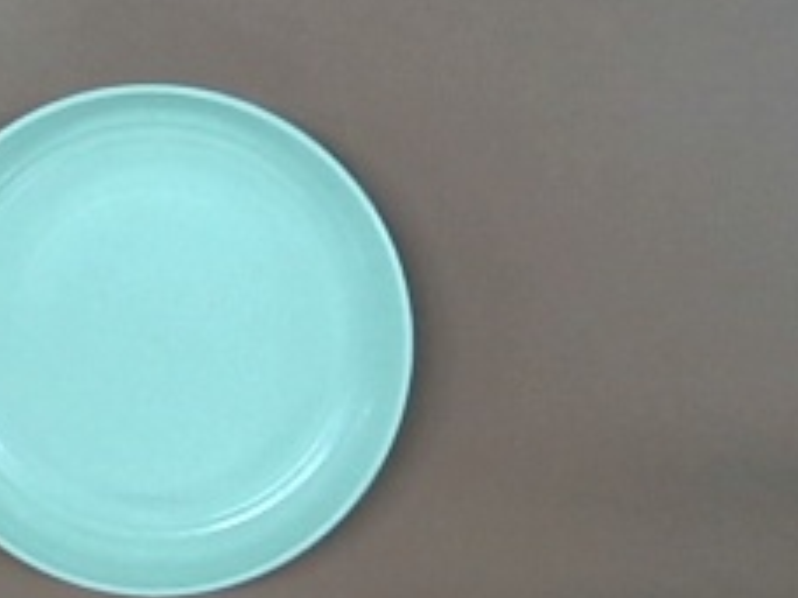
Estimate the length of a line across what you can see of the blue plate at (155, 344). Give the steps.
Actual size ≈ 19.9 cm
Edge pixels: (154, 85), (154, 596)
Size in pixels = 596 − 85 = 511 px
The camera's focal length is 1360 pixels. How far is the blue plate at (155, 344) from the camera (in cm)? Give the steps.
Distance from the camera = focal length × actual size ÷ size in pixels = 1360 × 19.9 ÷ 511 = 53.0 cm
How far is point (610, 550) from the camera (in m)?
0.547
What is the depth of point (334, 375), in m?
0.533
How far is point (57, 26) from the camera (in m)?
0.525
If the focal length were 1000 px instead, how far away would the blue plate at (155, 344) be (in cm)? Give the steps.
Distance from the camera = focal length × actual size ÷ size in pixels = 1000 × 19.9 ÷ 511 = 38.9 cm
